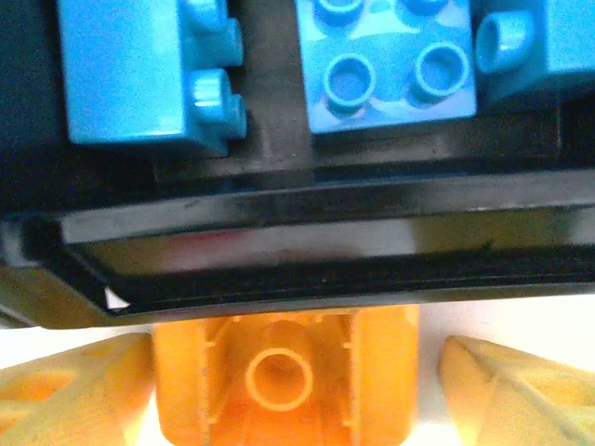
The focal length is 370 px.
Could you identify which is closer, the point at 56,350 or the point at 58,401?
the point at 58,401

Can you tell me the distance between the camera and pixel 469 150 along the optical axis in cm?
8.4

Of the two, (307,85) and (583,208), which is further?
(307,85)

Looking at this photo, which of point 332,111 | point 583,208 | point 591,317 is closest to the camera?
point 583,208

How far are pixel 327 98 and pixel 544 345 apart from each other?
0.08 m

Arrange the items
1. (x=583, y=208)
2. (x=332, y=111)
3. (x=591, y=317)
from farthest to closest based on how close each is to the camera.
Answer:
(x=591, y=317) > (x=332, y=111) > (x=583, y=208)

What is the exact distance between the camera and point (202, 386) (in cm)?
7.9

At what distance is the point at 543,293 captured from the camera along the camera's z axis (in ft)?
0.20

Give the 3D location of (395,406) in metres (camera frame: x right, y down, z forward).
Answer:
(0.021, 0.039, 0.078)

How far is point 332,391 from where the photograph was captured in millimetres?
86

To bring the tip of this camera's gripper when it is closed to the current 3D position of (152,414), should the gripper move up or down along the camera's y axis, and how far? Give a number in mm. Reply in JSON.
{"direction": "down", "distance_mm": 18}

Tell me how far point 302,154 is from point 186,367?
54 millimetres

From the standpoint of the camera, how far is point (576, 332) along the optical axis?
0.09 meters

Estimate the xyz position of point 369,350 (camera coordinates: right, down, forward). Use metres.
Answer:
(0.015, 0.027, 0.076)

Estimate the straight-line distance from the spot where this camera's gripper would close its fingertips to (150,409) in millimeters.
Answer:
44

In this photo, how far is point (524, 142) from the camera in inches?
3.30

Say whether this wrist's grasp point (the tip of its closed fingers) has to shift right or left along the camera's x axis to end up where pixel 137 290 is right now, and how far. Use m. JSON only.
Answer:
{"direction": "left", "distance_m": 0.026}

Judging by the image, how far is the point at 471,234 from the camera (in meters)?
0.05

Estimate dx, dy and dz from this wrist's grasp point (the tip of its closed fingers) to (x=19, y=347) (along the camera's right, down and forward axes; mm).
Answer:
(-76, 0, 4)

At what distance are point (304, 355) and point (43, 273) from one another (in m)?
0.05

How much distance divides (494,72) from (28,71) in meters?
0.07

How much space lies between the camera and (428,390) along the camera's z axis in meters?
0.09

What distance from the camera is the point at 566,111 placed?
0.264ft

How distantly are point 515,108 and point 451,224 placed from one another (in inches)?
1.80

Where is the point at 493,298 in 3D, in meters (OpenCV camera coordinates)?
(0.034, 0.013, 0.062)

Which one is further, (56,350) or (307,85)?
(56,350)
